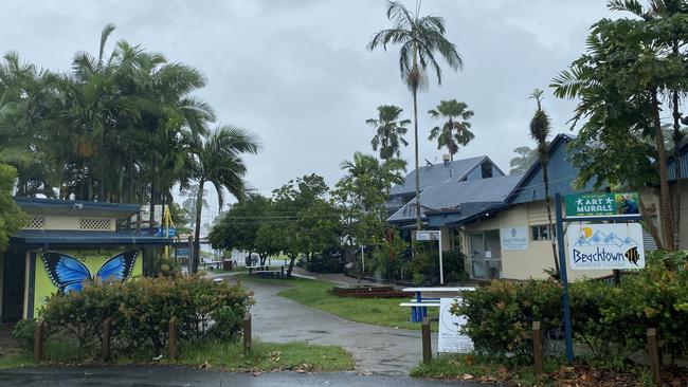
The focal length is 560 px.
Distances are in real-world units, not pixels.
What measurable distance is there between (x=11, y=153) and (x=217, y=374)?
503 inches

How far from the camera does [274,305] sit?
2075 centimetres

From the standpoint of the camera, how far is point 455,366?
7746mm

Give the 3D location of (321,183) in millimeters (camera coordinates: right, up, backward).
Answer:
(-1578, 697, -38531)

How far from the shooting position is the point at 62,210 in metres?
15.5

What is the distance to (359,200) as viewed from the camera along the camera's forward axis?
24.2 metres

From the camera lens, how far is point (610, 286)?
7660 millimetres

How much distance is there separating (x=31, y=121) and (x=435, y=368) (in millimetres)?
18034

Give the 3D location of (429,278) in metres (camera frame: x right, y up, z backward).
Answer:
(3.83, -3.83, -24.98)

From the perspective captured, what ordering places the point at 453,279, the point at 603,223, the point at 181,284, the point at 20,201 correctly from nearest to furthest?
the point at 603,223, the point at 181,284, the point at 20,201, the point at 453,279

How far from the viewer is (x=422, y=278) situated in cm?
2480

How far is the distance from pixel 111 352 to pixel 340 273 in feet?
98.7

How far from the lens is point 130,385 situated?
7602 mm

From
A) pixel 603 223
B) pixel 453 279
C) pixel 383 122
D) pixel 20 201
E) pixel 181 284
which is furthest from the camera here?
pixel 383 122

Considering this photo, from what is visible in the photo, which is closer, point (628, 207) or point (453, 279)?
point (628, 207)

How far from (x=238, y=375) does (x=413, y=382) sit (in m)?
2.50

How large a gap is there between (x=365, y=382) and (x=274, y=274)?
32394 mm

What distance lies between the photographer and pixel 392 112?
46.0 m

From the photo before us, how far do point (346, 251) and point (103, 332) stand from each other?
2773cm

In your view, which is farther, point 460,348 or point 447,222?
point 447,222

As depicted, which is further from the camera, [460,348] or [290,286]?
[290,286]

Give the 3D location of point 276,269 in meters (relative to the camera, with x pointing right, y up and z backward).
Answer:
(-5.84, -6.57, -48.25)

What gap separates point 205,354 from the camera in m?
9.05
